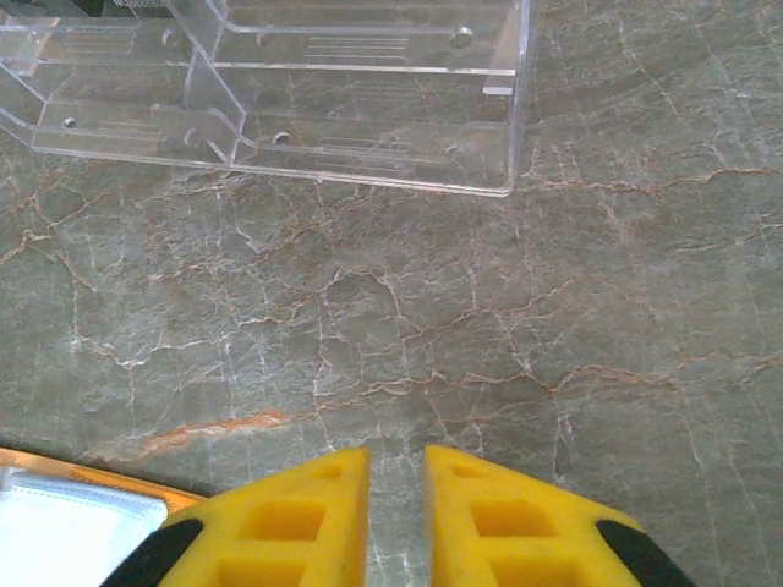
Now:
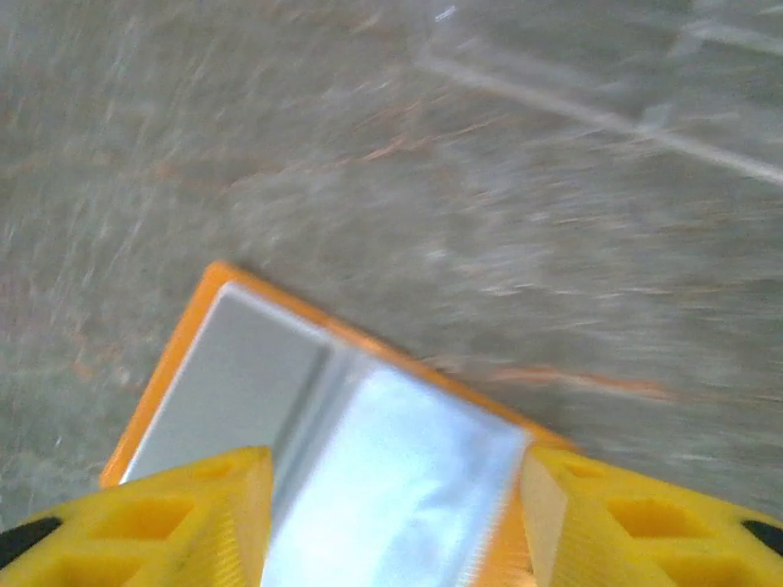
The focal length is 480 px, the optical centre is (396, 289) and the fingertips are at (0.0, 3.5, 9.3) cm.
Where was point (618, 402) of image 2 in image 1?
[250, 440]
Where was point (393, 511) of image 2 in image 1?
out of view
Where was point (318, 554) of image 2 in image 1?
out of view
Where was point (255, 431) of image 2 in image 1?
out of view
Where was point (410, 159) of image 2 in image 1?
[39, 252]
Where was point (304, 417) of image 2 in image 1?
out of view
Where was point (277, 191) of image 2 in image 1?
out of view
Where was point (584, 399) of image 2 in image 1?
[221, 447]
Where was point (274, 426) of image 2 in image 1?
out of view
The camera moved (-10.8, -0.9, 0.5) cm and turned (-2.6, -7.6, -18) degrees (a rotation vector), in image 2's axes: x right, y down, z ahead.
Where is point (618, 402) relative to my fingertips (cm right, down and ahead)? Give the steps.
Match in image 1: (250, 440)
Lens distortion: small
With the camera's turn undone = (250, 440) rotated by (2.6, 7.6, 18) degrees = (284, 372)
Parallax in x = 284 - 618 = -334 px
Pixels from centre = 284 - 396 = -112 px
Depth = (focal length * move right - pixels from centre * move ahead) / parallax = (480 * (-10.8) - (-112) * 0.5) / (-334) = (-5184 - (-56)) / (-334) = -5128 / (-334) = 15.4 cm
Right of the camera = (x - centre x) * depth / focal length = (618 - 396) * 15.4 / 480 = 7.1 cm
Down from the camera = (y - centre y) * depth / focal length = (402 - 289) * 15.4 / 480 = 3.6 cm
From the fingertips = (right, down, depth) - fingertips = (7.1, 3.6, 15.4) - (0.0, 3.5, 9.3) = (7.1, 0.1, 6.1) cm
Would the fingertips close on that exact spot? no
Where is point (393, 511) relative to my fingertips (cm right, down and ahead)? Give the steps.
Match in image 1: out of view, so can't triangulate
Estimated depth: about 15.7 cm
Right of the camera = (x - centre x) * depth / focal length = (393 - 396) * 15.7 / 480 = -0.1 cm
Down from the camera = (y - centre y) * depth / focal length = (511 - 289) * 15.7 / 480 = 7.3 cm
From the fingertips = (right, down, depth) - fingertips = (-0.1, 7.3, 15.7) - (0.0, 3.5, 9.3) = (-0.1, 3.8, 6.4) cm
Would the fingertips close on that exact spot? no
